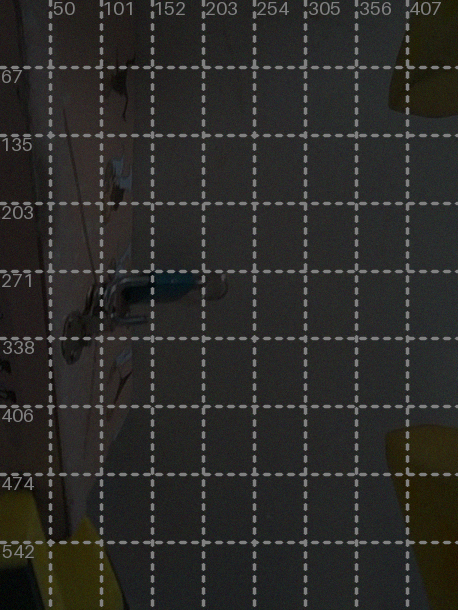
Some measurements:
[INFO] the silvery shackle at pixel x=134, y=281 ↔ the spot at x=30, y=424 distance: 7 cm
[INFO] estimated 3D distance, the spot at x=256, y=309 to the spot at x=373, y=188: 8 cm
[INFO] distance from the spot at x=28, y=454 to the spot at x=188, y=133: 15 cm
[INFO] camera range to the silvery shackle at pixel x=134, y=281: 21 cm
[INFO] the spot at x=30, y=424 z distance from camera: 20 cm
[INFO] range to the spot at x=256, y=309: 25 cm
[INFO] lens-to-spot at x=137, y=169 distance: 22 cm
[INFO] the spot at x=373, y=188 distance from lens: 21 cm
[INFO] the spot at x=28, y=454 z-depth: 21 cm
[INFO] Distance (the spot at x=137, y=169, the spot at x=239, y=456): 19 cm
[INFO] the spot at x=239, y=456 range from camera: 31 cm
